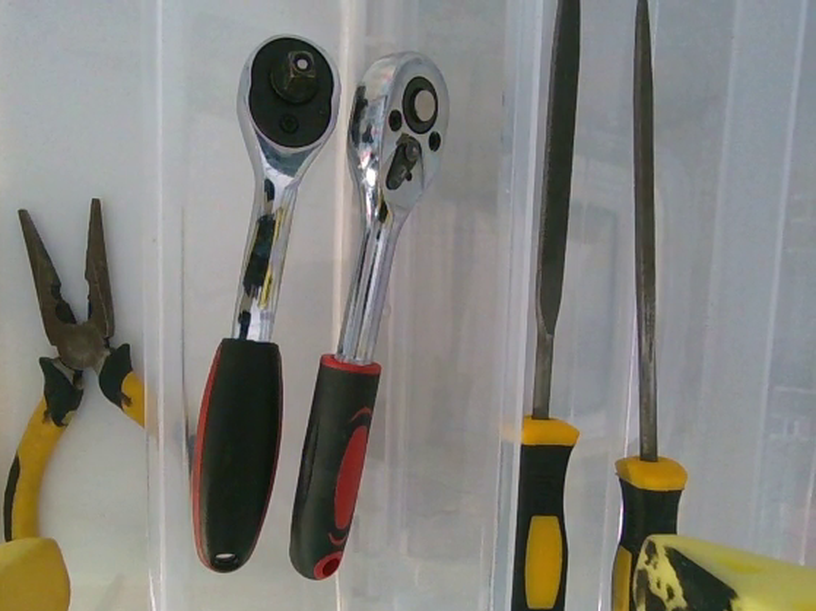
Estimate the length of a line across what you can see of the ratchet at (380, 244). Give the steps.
True size ≈ 14.7 cm
Opposite edges: (333, 572), (408, 53)
Size in pixels = sqrt((408 - 333)^2 + (572 - 53)^2) = 524 px
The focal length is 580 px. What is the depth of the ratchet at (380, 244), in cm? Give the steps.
Distance from the camera = focal length * true size / size in pixels = 580 * 14.7 / 524 = 16.3 cm
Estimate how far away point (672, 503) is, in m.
0.136
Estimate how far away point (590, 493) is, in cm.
26.5
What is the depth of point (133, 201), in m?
0.235
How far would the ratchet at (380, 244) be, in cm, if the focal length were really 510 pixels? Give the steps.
Distance from the camera = focal length * true size / size in pixels = 510 * 14.7 / 524 = 14.3 cm
